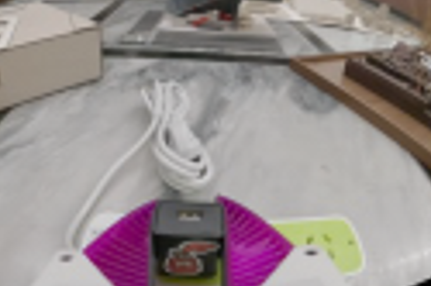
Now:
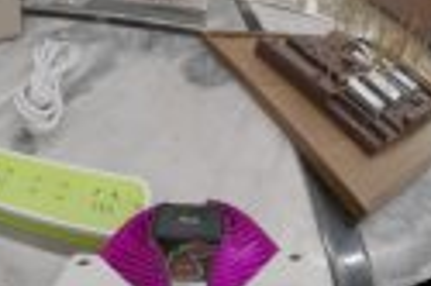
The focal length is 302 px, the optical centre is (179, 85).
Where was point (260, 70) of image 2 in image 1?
[359, 90]
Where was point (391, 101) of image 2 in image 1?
out of view
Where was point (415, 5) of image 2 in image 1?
[430, 3]
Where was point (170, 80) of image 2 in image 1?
[288, 112]
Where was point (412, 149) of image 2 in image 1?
out of view
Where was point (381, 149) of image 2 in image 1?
out of view
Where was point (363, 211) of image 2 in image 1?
out of view
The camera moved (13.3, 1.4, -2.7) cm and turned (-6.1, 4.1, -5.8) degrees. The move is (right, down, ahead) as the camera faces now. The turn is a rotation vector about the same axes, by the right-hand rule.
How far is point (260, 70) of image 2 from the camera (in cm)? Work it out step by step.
In image 1: (359, 90)
Lens distortion: too large to triangulate
Depth ≈ 50.3 cm
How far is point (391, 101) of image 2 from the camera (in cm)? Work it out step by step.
In image 1: out of view, so can't triangulate
Depth ≈ 41.6 cm
